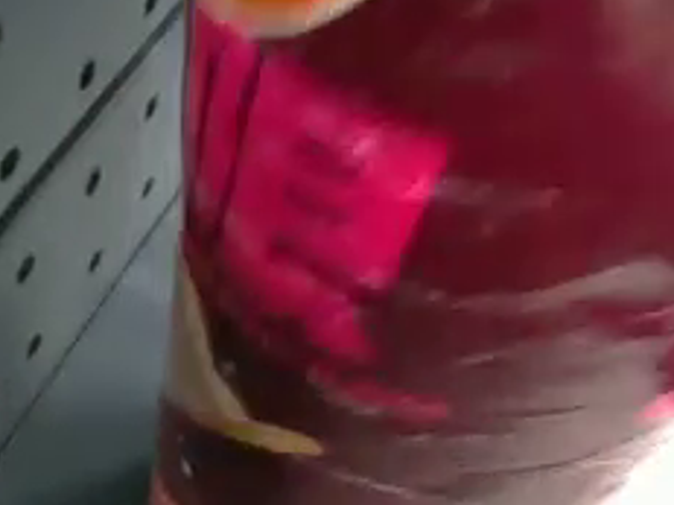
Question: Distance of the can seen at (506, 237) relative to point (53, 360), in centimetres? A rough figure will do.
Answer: ~14 centimetres

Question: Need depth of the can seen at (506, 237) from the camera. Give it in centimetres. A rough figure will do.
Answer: ~7 centimetres

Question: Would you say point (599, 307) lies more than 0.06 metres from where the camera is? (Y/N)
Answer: Y

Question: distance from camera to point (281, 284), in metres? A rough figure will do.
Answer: ~0.08 metres

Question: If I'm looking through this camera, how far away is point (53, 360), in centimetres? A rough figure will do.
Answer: ~19 centimetres

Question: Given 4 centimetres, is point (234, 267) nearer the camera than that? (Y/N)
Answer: N

